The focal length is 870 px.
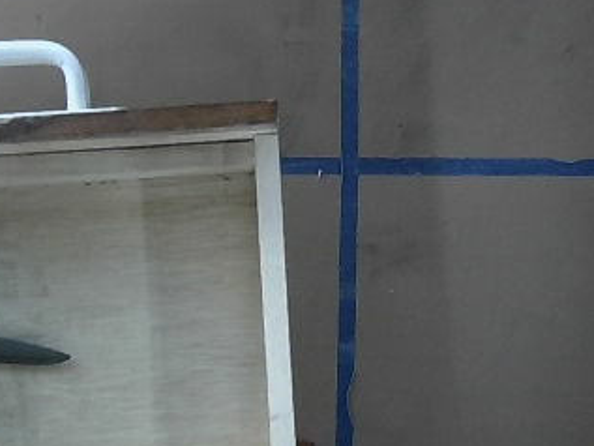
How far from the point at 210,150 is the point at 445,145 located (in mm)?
192

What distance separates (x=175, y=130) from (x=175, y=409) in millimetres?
129

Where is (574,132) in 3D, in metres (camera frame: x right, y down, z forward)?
(0.155, -0.051, 0.490)

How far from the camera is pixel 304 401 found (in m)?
0.50

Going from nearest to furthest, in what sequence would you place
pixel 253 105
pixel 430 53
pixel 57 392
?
pixel 253 105 < pixel 57 392 < pixel 430 53

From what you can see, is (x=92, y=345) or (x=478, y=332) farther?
(x=478, y=332)

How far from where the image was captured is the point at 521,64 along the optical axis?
48.5cm

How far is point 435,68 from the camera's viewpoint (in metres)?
0.48

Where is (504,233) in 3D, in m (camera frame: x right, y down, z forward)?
(0.117, 0.006, 0.493)

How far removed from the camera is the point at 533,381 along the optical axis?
0.50 m

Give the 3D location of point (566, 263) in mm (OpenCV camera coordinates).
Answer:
(152, 23, 496)

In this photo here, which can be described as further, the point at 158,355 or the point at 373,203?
the point at 373,203

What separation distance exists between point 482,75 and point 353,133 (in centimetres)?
7.9

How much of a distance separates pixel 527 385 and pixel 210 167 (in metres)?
0.26

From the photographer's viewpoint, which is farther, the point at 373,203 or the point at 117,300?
the point at 373,203

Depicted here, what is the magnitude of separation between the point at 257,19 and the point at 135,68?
0.238ft

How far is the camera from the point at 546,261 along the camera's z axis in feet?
1.63

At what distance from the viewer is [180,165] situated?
344 mm

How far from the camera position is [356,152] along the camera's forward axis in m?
0.49

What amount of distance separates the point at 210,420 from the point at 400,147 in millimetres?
195

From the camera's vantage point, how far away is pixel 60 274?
0.37 metres

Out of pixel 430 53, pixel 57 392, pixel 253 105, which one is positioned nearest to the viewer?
pixel 253 105

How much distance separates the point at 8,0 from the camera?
1.548 ft
